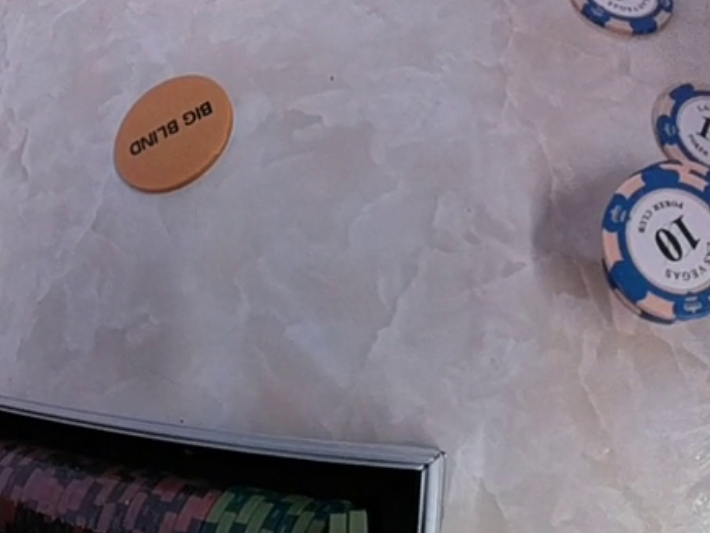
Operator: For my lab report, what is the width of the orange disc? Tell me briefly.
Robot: 1.9 inches wide.
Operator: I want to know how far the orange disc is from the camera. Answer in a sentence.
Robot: Its depth is about 7.8 inches.
